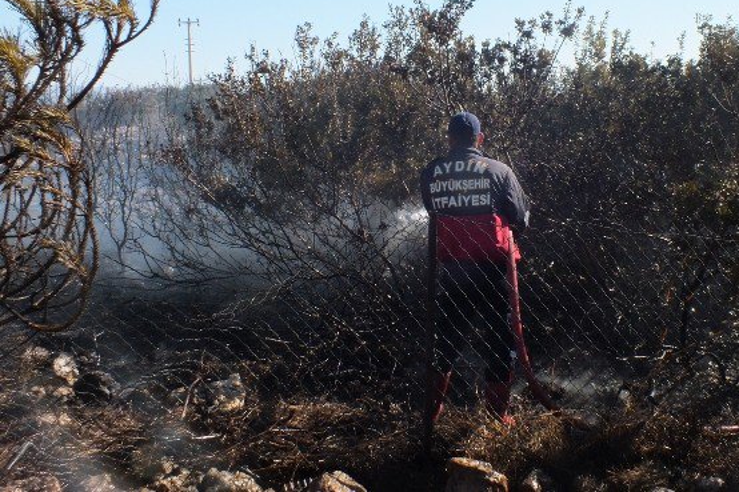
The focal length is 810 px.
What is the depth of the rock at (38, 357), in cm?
510.5
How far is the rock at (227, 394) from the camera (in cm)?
459.8
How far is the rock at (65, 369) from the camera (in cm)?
523.0
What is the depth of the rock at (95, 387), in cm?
510.9
